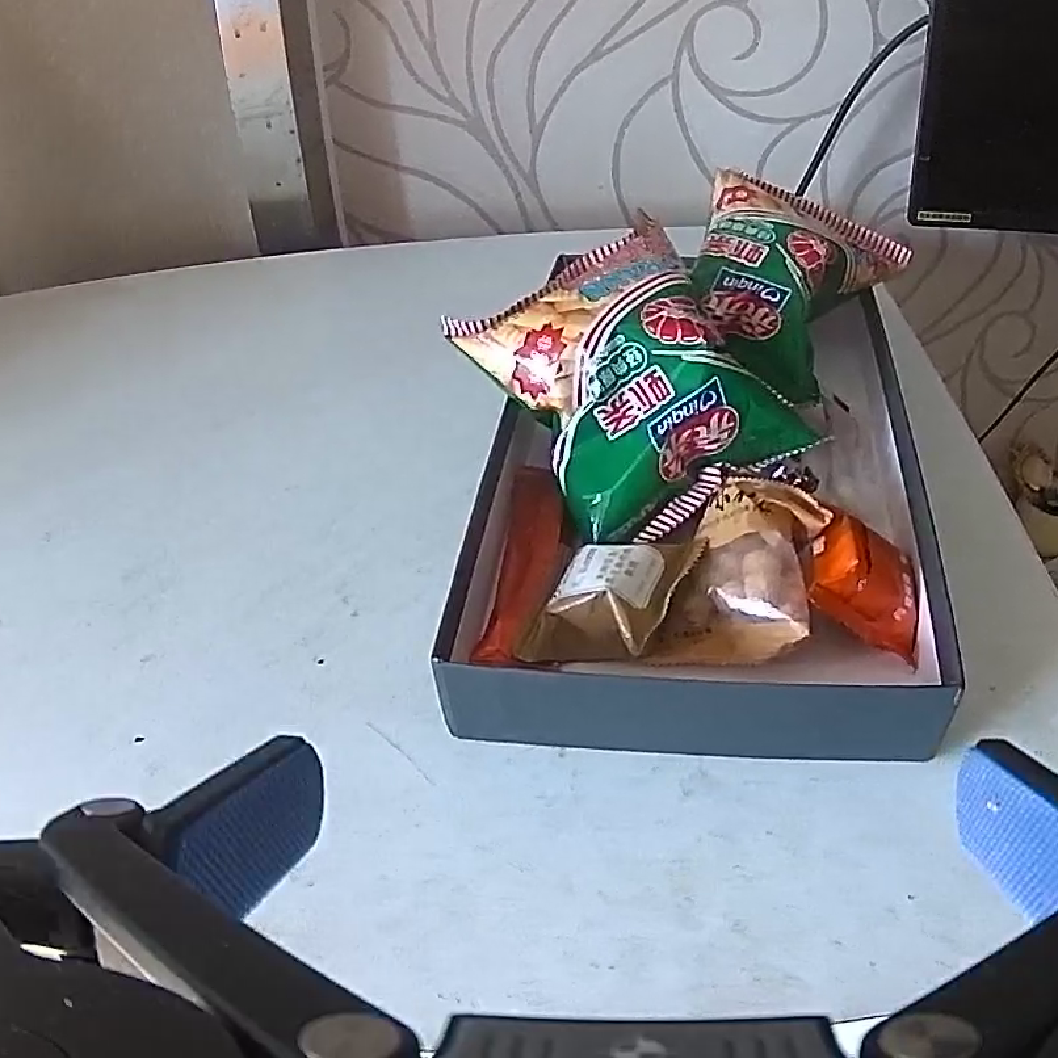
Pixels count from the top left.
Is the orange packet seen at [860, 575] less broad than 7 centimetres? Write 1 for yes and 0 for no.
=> 1
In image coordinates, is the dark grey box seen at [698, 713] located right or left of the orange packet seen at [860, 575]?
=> left
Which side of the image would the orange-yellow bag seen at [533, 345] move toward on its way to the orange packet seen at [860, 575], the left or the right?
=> right
